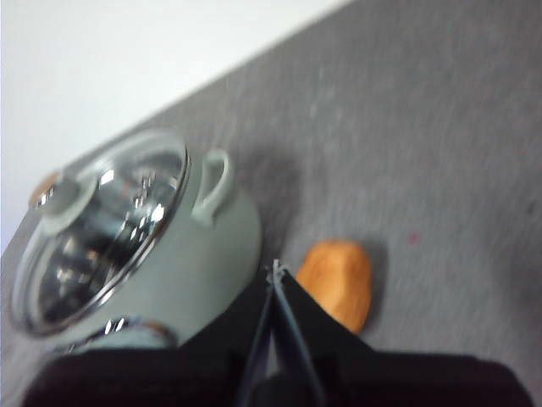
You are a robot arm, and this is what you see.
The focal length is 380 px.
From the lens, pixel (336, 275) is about 29.2 cm away.
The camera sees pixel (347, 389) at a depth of 5.3 cm.
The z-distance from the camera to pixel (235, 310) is 9.6 cm.
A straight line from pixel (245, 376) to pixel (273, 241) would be 35.4 cm long.
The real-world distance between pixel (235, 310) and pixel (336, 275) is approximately 20.5 cm.
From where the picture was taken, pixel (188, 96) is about 83.3 cm away.
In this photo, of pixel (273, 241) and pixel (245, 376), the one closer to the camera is pixel (245, 376).
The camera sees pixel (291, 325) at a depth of 9.1 cm.
